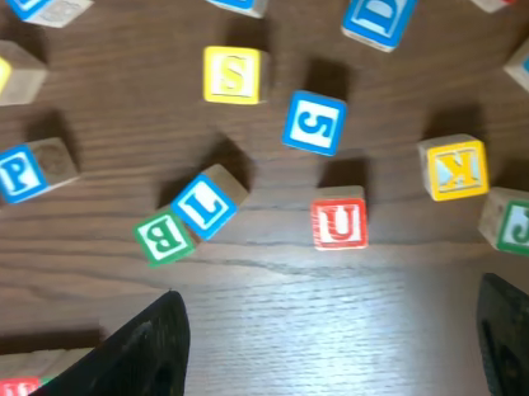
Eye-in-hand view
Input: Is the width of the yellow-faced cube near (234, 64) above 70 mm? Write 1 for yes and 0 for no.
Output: 0
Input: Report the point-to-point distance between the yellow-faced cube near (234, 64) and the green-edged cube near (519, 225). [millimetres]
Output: 180 mm.
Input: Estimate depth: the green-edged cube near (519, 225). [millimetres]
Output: 228 mm.
